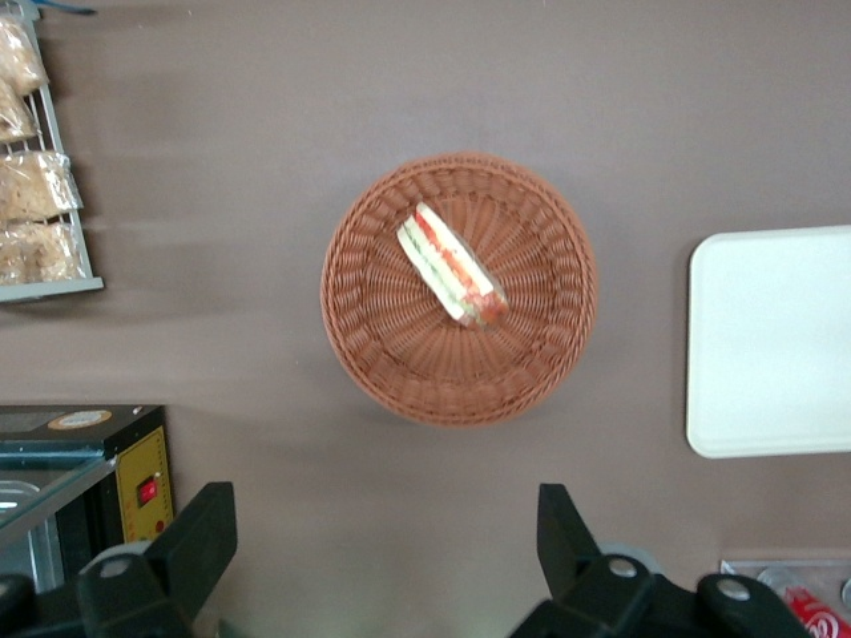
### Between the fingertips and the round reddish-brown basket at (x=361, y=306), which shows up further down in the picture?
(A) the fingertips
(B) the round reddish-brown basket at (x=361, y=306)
(A) the fingertips

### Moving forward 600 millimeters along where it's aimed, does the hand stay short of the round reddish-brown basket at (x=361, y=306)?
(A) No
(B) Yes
(A) No

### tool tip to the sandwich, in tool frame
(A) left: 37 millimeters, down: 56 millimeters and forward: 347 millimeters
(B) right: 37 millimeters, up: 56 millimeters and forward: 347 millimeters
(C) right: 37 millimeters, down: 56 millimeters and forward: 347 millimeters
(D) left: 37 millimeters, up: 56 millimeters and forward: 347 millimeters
(B) right: 37 millimeters, up: 56 millimeters and forward: 347 millimeters

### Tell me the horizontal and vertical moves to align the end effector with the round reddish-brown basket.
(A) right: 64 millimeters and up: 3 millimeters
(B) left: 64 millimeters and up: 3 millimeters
(B) left: 64 millimeters and up: 3 millimeters

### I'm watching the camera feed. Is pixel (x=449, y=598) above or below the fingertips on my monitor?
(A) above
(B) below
(B) below

